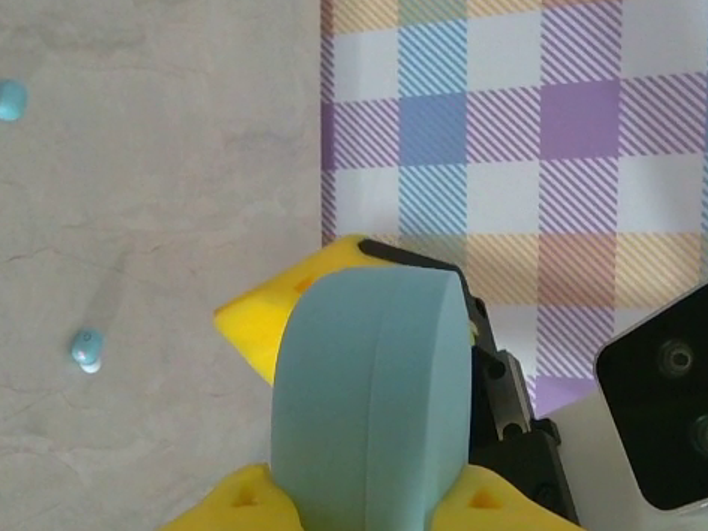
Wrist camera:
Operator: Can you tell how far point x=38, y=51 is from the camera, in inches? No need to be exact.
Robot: 13
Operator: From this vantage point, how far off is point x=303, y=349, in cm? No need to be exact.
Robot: 8
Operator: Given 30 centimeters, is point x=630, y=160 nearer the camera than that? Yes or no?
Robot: No.
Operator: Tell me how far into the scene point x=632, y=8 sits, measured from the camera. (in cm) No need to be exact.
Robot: 67
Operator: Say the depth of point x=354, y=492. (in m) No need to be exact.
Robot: 0.07
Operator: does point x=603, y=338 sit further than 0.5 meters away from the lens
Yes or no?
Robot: Yes.
